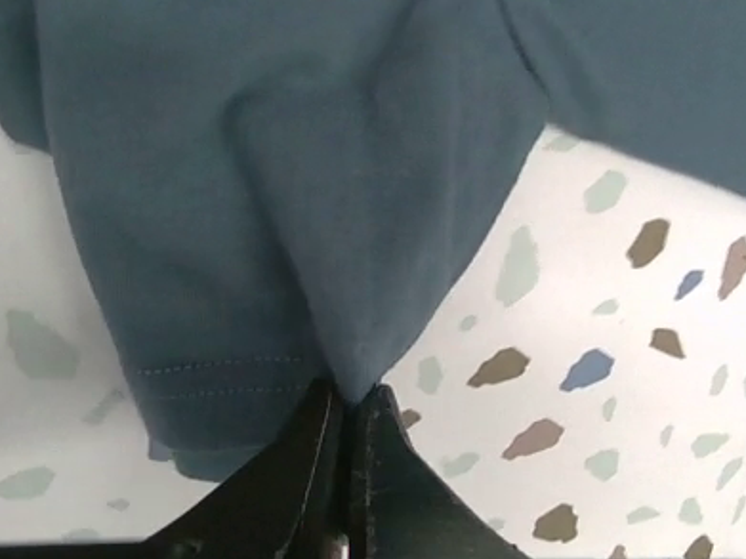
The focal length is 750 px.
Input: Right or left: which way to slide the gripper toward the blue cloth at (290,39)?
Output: left
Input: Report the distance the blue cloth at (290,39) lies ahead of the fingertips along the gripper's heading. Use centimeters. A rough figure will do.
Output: 6
